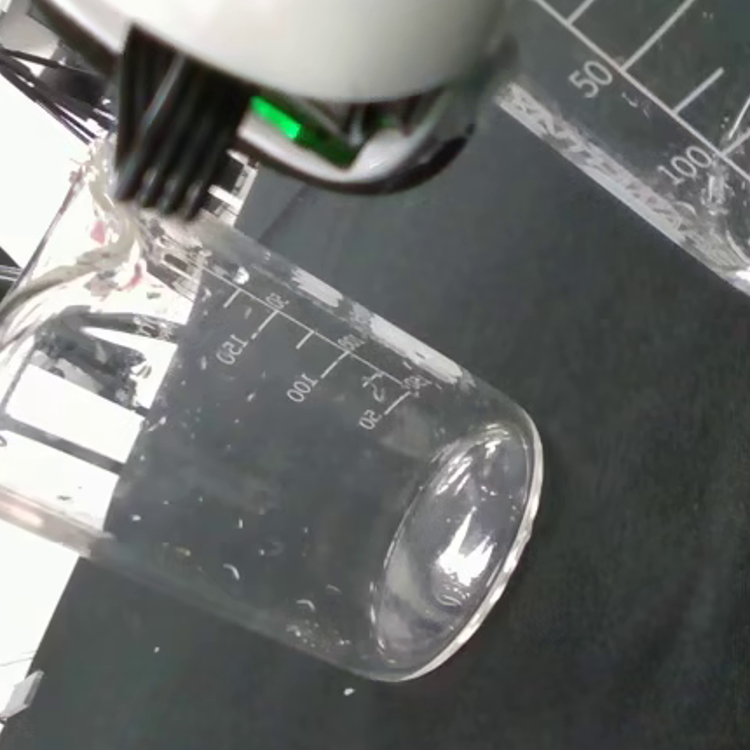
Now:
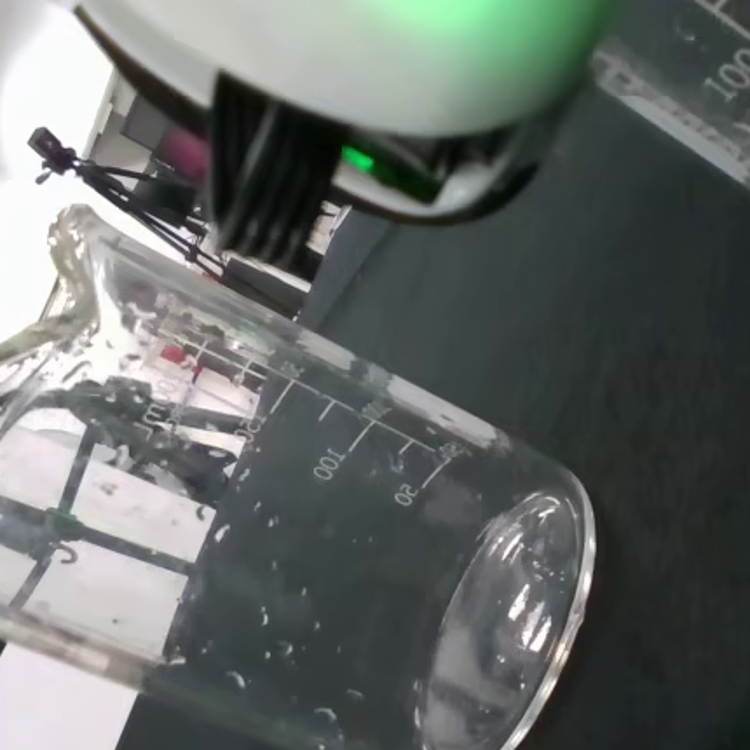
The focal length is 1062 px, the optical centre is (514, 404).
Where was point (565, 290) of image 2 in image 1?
[518, 240]
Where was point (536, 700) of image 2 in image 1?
[486, 602]
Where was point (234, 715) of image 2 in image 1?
[222, 603]
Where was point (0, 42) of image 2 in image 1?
out of view
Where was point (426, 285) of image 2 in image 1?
[374, 217]
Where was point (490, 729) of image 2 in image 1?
[443, 625]
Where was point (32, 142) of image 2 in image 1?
out of view
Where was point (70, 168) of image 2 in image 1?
out of view
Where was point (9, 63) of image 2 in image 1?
out of view
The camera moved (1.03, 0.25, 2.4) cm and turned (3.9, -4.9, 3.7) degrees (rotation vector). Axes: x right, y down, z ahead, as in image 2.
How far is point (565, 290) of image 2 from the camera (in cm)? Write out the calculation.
Same point in image 1: (518, 240)
Lens distortion: small
With the camera's turn undone = (518, 240) rotated by (-3.9, 4.9, -3.7) degrees = (600, 310)
Parallax in x = 600 − 565 = 35 px
Pixels from centre = 600 − 514 = 86 px
Depth = (focal length × move right − pixels from centre × move ahead) / parallax = (1062 × 1.03 − 86 × 2.4) / 35 = (1093.86 − 206.4) / 35 = 887.46 / 35 = 25.4 cm
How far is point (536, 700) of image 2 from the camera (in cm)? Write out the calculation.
Same point in image 1: (486, 602)
Lens distortion: small
With the camera's turn undone = (486, 602) rotated by (-3.9, 4.9, -3.7) degrees = (593, 677)
Parallax in x = 593 − 536 = 57 px
Pixels from centre = 593 − 514 = 79 px
Depth = (focal length × move right − pixels from centre × move ahead) / parallax = (1062 × 1.03 − 79 × 2.4) / 57 = (1093.86 − 189.6) / 57 = 904.26 / 57 = 15.9 cm
